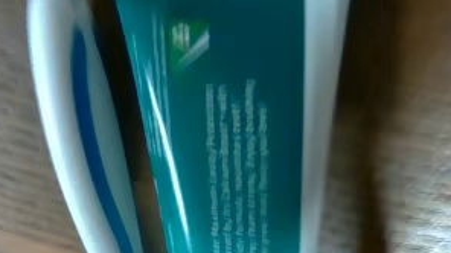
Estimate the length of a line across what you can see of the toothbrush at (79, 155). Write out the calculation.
Physical size ≈ 1.1 cm
Edges: (52, 162), (122, 145)
Size in pixels = √((122 - 52)² + (162 - 145)²) = 72 px
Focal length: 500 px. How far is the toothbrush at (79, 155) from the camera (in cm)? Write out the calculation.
Distance from the camera = focal length × physical size / size in pixels = 500 × 1.1 / 72 = 7.6 cm
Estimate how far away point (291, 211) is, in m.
0.07
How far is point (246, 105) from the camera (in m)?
0.07
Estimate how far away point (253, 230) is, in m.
0.07
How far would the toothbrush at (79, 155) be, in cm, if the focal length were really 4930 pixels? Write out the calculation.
Distance from the camera = focal length × physical size / size in pixels = 4930 × 1.1 / 72 = 75.3 cm
